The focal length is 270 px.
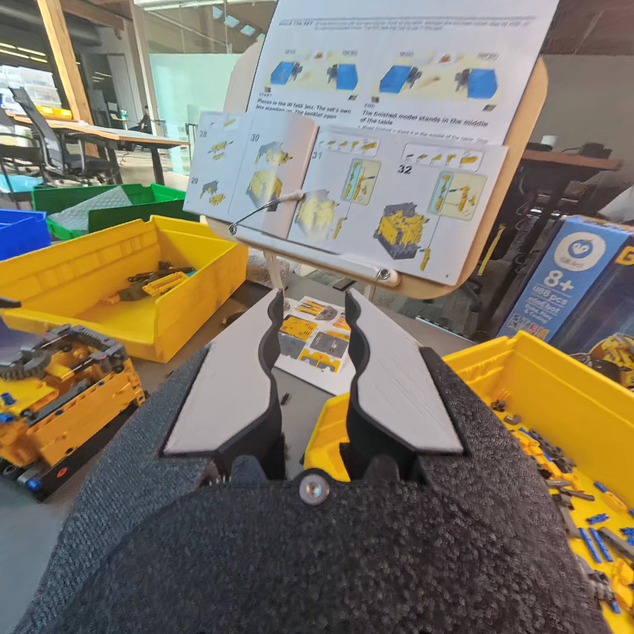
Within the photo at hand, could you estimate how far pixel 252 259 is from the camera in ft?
1.846

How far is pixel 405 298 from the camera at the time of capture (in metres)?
2.122

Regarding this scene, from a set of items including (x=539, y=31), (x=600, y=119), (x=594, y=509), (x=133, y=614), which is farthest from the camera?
(x=600, y=119)

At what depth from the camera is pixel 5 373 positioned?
0.189 meters

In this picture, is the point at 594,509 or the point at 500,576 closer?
the point at 500,576

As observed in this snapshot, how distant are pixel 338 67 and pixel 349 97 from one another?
3.6cm

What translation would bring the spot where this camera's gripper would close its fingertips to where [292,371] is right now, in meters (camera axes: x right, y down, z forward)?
(-0.034, 0.089, 0.210)

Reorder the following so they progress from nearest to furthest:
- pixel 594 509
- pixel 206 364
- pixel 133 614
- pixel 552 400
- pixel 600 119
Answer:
pixel 133 614, pixel 206 364, pixel 594 509, pixel 552 400, pixel 600 119

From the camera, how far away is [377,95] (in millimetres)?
272

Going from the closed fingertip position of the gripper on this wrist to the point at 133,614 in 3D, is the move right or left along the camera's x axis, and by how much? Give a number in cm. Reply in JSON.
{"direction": "left", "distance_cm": 2.6}

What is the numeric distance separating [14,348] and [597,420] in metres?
0.686

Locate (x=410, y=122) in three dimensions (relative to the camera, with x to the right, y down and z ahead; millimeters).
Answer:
(93, -193, 264)

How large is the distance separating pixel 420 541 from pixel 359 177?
11.70 inches

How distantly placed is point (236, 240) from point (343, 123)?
0.183 meters

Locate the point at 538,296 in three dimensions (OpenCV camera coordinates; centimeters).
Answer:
(30.4, -2.8, 36.5)

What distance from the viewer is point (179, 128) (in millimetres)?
4875

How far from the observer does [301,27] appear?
0.298 meters

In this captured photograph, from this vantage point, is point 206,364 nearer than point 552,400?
Yes

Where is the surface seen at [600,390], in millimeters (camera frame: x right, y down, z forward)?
(287, 74, 269)

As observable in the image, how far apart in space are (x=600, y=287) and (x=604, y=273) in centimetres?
1.7

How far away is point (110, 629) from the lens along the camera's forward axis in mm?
37

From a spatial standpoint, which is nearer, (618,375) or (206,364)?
(206,364)

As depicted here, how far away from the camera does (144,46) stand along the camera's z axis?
4458 millimetres

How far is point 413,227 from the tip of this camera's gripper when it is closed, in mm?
163

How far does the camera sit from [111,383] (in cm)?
23.5

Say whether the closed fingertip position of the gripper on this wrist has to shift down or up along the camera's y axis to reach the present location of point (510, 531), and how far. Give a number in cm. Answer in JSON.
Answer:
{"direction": "down", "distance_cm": 5.4}

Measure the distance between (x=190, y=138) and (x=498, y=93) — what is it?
19.751 feet
